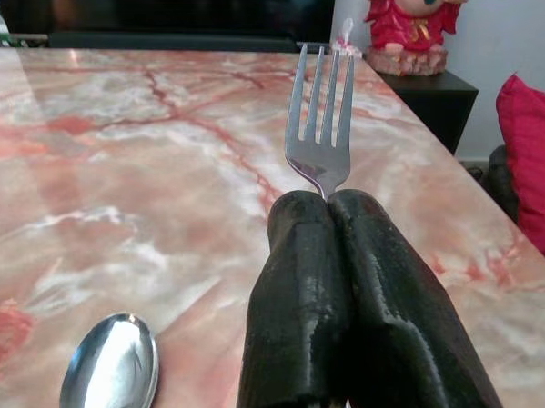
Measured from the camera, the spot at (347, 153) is 124 millimetres away.
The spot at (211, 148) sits 376 millimetres from the camera.
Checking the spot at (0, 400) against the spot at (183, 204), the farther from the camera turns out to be the spot at (183, 204).
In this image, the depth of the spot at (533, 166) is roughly 791 millimetres.
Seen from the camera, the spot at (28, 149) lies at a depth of 373 millimetres.
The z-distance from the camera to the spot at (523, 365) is 188 millimetres.
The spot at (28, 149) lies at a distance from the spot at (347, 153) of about 373 millimetres.
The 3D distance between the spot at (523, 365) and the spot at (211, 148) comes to 301 millimetres.
